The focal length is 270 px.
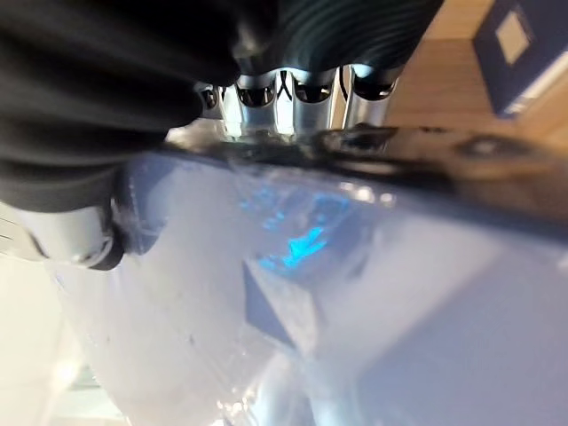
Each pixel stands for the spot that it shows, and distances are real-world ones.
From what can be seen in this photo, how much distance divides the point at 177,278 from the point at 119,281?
3.7 centimetres

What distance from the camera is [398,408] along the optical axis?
78 mm

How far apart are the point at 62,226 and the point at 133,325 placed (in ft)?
0.246

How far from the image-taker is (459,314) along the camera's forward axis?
0.067 meters

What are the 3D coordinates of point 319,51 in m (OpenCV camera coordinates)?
(0.013, -0.049, 0.077)

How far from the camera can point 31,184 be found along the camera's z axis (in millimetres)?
70

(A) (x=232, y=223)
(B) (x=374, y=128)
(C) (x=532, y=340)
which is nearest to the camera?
(C) (x=532, y=340)

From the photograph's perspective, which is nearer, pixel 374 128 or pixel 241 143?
pixel 241 143

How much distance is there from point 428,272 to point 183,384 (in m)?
0.131

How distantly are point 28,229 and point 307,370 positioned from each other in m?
0.099

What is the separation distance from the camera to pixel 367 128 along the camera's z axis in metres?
0.118

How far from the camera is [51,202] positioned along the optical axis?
7.9 centimetres

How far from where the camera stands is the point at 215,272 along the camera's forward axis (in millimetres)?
100

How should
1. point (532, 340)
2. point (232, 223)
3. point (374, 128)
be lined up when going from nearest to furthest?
point (532, 340), point (232, 223), point (374, 128)

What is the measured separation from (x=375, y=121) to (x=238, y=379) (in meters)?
0.128

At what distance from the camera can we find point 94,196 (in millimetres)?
84

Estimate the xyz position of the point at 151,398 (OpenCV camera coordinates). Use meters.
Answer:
(-0.074, 0.106, 0.162)

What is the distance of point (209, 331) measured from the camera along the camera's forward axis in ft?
0.372

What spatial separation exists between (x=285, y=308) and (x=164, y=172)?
0.199ft

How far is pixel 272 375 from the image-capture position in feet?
0.335

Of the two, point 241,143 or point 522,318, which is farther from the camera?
point 241,143

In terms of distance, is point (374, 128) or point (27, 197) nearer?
point (27, 197)

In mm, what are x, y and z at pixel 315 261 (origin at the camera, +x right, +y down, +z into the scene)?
(12, 11, 79)
